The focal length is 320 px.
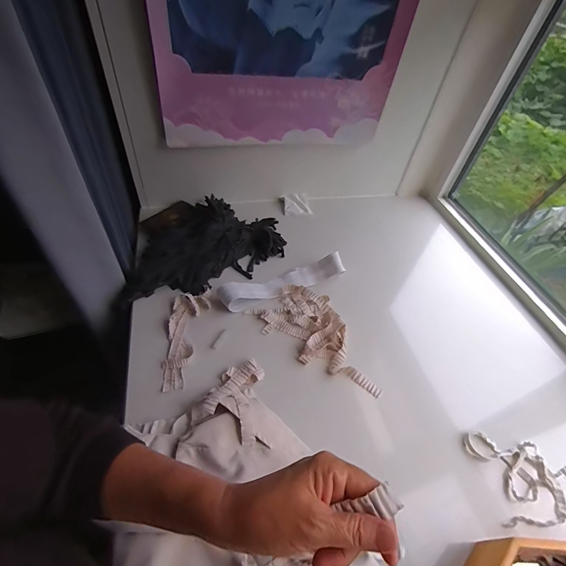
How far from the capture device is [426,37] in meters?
0.691

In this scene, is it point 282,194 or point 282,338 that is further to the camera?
point 282,194

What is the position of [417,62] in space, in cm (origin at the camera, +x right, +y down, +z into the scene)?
(30.2, -49.6, 72.2)

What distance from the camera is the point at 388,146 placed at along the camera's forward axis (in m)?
0.878

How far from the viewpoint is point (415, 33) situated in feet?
2.196

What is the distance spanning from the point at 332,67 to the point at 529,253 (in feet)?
7.738

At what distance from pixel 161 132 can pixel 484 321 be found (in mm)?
1277

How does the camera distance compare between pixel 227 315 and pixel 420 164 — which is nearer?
pixel 227 315

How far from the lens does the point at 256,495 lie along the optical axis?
0.234 meters

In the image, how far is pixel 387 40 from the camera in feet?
2.216

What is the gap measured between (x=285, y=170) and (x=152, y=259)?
409 mm

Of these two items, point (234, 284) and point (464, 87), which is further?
point (464, 87)

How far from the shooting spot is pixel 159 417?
0.514 metres

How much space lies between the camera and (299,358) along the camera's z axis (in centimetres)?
60.4

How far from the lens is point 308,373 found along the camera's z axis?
23.28 inches

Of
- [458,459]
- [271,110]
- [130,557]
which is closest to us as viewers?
[130,557]

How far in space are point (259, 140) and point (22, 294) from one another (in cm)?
75.9

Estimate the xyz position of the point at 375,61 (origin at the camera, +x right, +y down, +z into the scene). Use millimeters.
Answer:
(202, -483, 701)

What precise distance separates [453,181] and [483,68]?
281 millimetres

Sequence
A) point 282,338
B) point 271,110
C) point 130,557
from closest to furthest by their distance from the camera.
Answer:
point 130,557 < point 282,338 < point 271,110

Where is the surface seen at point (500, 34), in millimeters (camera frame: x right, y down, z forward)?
(508, -580, 751)

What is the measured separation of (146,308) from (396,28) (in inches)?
30.13

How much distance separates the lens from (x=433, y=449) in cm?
130.0
